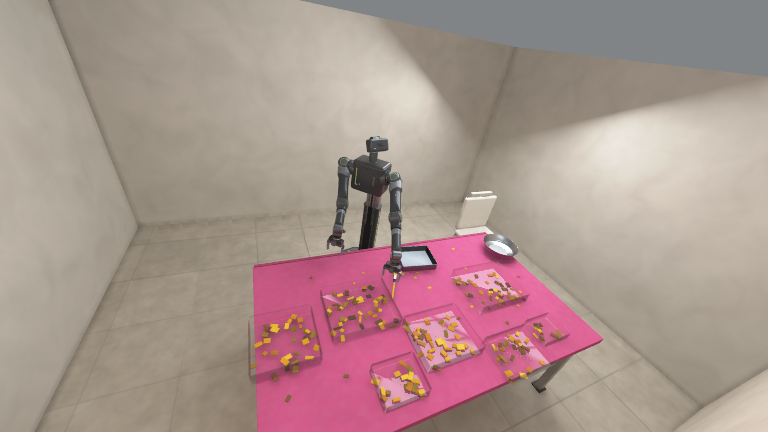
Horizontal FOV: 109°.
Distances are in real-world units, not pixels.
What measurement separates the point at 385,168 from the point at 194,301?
6.954 ft

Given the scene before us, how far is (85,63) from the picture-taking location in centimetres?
234.5

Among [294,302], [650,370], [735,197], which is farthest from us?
[650,370]

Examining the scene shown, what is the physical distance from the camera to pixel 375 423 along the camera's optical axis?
1.293 m

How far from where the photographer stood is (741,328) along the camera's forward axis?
2.161m

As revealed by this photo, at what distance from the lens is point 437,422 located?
6.566ft

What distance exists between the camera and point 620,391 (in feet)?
7.936

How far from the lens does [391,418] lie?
1.320m

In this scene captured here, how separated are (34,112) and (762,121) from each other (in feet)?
16.706

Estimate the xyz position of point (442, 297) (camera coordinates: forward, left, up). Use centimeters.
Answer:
(201.7, -42.8, -59.6)

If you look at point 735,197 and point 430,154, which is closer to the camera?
point 735,197

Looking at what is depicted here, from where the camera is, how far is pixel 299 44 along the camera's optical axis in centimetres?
284.1

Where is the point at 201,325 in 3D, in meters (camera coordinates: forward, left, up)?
(2.341, 1.549, -0.930)

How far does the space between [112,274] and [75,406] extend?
48.18 inches

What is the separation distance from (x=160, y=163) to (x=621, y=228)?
4.884 metres

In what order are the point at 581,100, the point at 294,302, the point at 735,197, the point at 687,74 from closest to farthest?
the point at 294,302, the point at 735,197, the point at 687,74, the point at 581,100

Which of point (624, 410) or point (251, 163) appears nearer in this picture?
point (624, 410)

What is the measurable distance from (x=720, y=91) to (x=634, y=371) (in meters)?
2.500

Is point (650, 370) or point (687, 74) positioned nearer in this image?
point (687, 74)

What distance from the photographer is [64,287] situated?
6.509 ft

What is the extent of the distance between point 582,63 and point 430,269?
9.473ft

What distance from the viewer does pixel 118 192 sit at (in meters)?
2.854

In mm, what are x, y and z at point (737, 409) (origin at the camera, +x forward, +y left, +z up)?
(1373, -1760, -963)
